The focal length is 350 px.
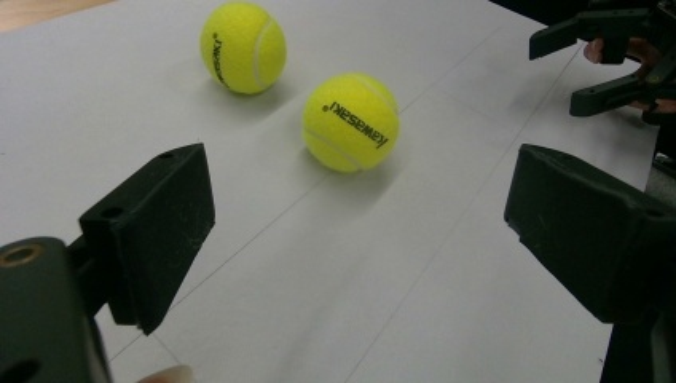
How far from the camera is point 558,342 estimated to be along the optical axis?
0.656ft

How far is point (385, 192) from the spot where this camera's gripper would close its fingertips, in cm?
14.4

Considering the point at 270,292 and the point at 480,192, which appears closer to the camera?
the point at 270,292

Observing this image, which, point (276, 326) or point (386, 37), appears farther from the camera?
point (386, 37)

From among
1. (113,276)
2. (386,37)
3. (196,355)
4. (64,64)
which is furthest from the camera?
(386,37)

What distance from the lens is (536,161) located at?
8.5 cm

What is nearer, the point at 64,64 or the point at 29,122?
the point at 29,122

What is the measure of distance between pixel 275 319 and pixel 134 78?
23.1 centimetres

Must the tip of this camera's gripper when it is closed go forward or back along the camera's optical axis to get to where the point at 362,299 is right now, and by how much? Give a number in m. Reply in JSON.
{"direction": "forward", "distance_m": 0.091}

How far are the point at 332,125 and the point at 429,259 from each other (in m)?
0.105

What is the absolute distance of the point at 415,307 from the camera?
0.657 feet

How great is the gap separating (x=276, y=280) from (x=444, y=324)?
99 millimetres

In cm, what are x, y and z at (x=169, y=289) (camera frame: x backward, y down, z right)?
(-7.6, 2.1, -3.7)

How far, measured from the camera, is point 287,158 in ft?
0.834

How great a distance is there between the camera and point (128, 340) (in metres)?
0.167

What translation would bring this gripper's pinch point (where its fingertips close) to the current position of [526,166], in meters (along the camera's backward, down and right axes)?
(0.019, -0.002, 0.044)

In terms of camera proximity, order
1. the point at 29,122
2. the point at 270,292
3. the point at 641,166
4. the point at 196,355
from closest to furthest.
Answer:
the point at 196,355 < the point at 270,292 < the point at 29,122 < the point at 641,166

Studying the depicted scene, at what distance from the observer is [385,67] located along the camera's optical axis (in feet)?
1.135

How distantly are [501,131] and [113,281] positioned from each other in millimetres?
321

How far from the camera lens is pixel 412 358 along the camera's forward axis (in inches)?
7.20

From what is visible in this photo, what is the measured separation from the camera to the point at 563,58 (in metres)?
0.416

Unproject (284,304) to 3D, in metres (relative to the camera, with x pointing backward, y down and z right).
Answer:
(-0.190, 0.062, -0.029)

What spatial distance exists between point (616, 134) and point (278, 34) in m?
0.333

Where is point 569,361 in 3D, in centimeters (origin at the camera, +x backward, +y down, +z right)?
(-19.4, 9.6, 13.1)

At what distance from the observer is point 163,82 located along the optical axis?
0.933 feet

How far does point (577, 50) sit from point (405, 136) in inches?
12.37

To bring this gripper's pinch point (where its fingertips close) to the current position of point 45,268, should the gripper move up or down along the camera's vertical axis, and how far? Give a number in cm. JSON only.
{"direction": "down", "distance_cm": 1.7}
